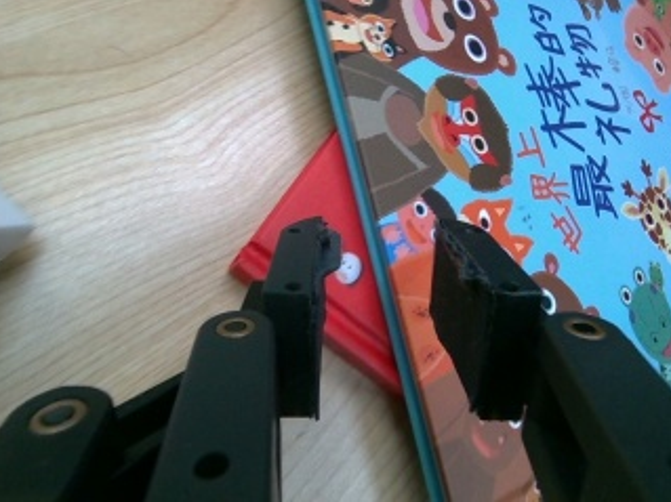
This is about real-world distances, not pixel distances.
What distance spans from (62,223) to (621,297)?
0.194 metres

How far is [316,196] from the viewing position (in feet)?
0.454

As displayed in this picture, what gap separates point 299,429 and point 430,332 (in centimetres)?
4.6

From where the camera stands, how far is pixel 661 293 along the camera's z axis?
193mm

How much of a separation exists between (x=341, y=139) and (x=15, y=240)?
0.304 ft

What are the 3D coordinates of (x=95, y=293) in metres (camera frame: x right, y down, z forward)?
(-0.061, 0.011, 0.115)

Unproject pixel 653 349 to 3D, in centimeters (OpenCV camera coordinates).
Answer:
(12.6, 3.9, 18.0)

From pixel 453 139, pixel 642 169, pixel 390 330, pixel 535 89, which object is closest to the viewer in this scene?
pixel 390 330

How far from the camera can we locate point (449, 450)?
12.6 cm

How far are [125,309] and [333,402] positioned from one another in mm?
64

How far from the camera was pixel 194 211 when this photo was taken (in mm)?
131

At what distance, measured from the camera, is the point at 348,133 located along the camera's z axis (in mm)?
140

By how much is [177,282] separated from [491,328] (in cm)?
8.5

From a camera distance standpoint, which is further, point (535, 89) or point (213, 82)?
point (535, 89)

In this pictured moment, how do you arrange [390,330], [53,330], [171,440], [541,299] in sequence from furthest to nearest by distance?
[390,330]
[53,330]
[541,299]
[171,440]

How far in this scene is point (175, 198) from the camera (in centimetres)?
13.0

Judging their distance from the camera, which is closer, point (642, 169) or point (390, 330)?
point (390, 330)

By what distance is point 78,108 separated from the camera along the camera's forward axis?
4.87 inches

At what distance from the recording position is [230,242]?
134 millimetres

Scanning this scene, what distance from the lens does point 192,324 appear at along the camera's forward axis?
0.124 m

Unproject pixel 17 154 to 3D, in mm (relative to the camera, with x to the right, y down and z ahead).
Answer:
(-80, -25, 114)

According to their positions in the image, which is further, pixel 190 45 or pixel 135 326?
pixel 190 45
